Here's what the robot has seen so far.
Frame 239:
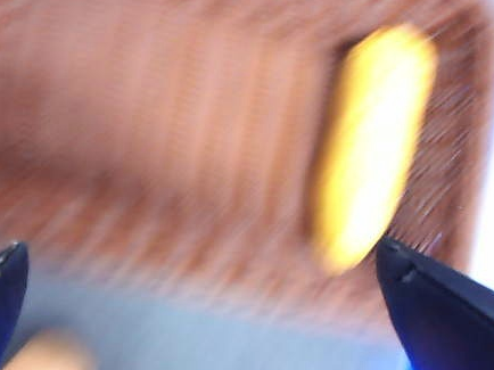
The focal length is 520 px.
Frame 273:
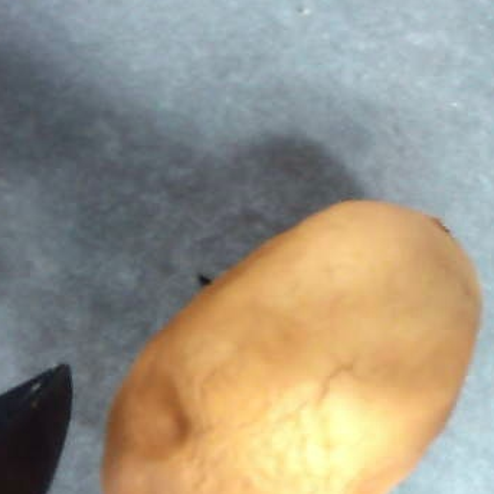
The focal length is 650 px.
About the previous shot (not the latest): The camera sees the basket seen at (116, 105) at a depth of 34.1 centimetres.
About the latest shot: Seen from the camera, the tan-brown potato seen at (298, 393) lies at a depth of 11.8 centimetres.
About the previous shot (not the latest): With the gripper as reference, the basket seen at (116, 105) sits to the left.
